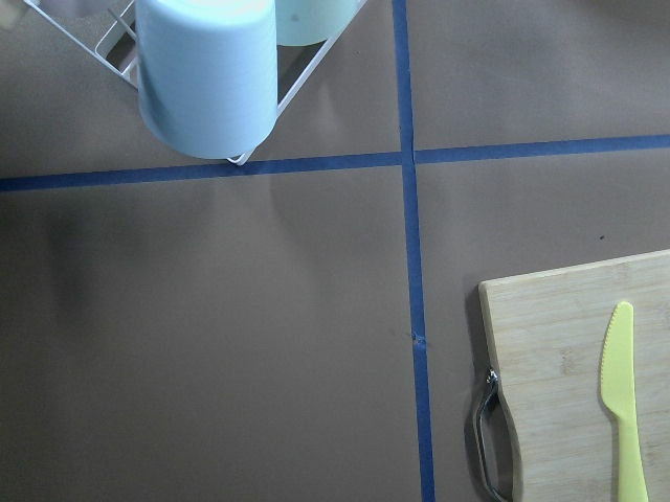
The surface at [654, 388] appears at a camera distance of 339 mm.
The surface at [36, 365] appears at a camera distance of 361 mm.
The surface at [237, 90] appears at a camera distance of 229 mm.
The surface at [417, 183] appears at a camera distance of 356 mm.
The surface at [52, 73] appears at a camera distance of 360 mm.
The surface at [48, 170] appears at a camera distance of 360 mm.
